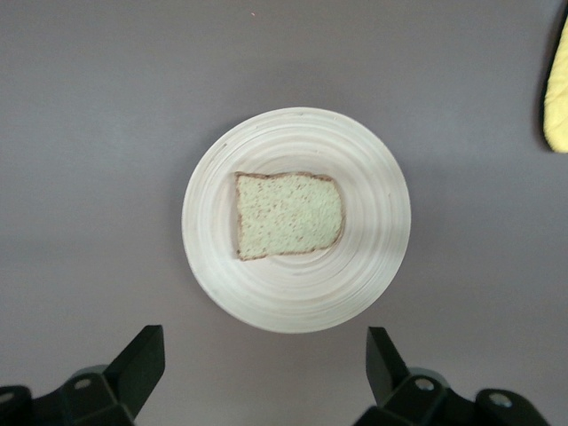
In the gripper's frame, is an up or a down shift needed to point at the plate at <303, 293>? down
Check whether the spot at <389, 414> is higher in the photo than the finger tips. no
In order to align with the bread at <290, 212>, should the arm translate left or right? right
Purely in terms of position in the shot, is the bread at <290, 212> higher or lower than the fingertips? higher
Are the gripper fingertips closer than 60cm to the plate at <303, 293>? yes
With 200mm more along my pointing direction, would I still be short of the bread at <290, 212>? yes
